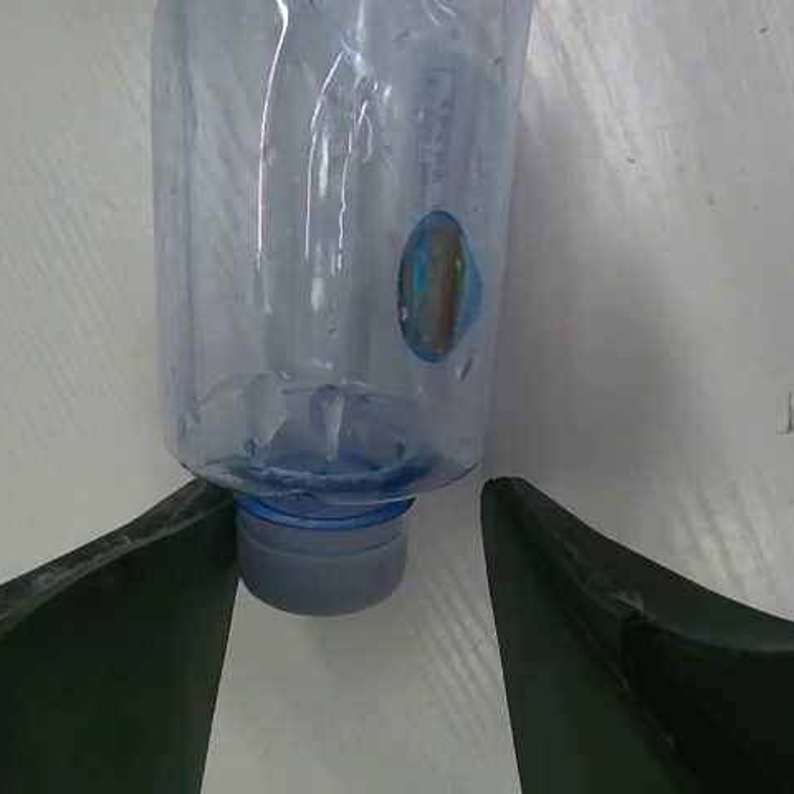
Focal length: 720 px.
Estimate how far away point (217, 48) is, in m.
0.128
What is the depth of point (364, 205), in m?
0.128
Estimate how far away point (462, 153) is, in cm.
13.1
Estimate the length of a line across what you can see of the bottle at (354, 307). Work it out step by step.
Real size ≈ 7.2 cm
Edges: (157, 307), (497, 307)
Size in the image = 497 - 157 = 340 px
